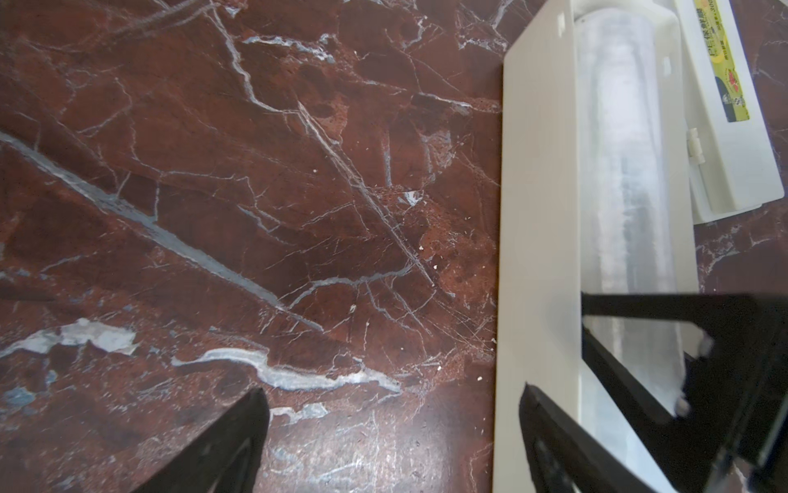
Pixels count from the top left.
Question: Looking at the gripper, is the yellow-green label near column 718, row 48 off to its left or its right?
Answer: Looks like right.

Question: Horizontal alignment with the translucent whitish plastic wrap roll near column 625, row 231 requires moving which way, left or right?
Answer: The translucent whitish plastic wrap roll near column 625, row 231? right.

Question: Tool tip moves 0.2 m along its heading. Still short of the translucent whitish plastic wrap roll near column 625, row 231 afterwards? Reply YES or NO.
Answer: NO

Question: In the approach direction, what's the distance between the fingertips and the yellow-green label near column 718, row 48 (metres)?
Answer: Something like 0.230 m.

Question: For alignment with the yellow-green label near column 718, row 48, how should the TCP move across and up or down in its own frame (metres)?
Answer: It's 0.290 m right and 0.123 m up in the gripper's frame.

